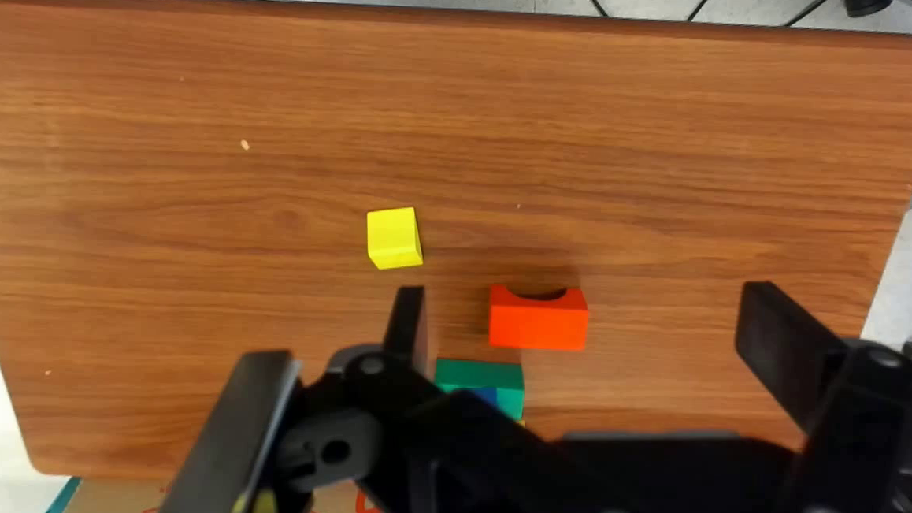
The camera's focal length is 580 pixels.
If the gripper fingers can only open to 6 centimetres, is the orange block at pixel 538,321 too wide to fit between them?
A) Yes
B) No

B) No

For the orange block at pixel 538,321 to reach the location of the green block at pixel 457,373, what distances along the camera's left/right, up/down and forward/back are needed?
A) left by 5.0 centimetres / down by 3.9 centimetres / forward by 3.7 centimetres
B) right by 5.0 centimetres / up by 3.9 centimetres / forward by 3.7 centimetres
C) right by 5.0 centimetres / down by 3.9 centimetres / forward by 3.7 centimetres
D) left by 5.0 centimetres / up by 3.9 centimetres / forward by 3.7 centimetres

A) left by 5.0 centimetres / down by 3.9 centimetres / forward by 3.7 centimetres

